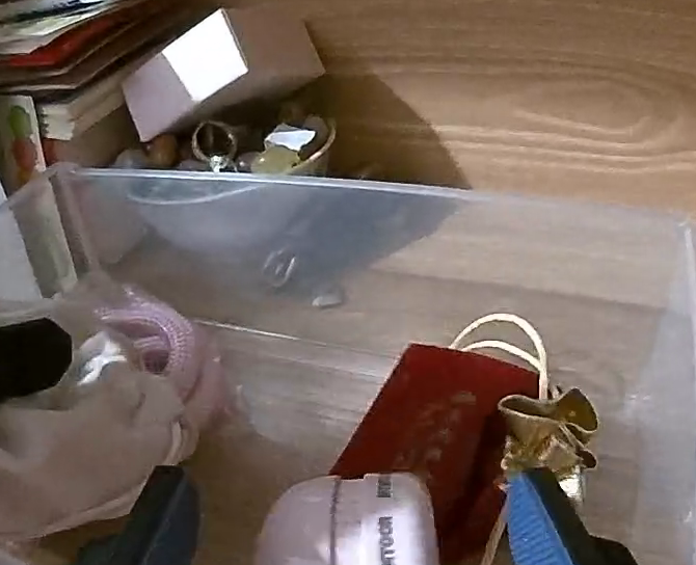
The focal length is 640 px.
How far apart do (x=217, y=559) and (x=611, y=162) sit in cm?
25.1

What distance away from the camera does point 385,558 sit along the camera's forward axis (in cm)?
11.5

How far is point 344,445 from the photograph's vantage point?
0.21m

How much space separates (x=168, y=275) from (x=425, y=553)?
7.82 inches

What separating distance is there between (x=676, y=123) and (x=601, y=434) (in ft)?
0.53

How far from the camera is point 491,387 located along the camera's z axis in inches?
7.67

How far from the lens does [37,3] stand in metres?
0.27

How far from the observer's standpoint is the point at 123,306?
24.4 cm

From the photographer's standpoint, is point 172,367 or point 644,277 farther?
point 172,367

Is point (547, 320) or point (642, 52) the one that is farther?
point (642, 52)

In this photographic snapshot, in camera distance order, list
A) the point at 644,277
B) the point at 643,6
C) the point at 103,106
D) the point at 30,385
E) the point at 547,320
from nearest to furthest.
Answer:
1. the point at 30,385
2. the point at 644,277
3. the point at 547,320
4. the point at 643,6
5. the point at 103,106

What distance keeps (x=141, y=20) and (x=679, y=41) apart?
25.6 cm

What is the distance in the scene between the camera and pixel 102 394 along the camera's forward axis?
15.6 centimetres

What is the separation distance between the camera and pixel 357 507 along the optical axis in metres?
0.13

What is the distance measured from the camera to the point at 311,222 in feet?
0.74

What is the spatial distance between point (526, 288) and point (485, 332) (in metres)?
0.02

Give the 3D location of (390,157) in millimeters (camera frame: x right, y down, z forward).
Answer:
(22, -67, 339)

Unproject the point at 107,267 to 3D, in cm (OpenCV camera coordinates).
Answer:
(-11.3, -0.8, 28.9)

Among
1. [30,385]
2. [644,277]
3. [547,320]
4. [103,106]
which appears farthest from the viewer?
[103,106]

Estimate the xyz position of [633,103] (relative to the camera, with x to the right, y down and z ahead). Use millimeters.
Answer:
(134, -87, 276)

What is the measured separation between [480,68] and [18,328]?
9.39 inches

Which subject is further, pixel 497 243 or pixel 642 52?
pixel 642 52

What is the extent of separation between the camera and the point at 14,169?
28.9 centimetres
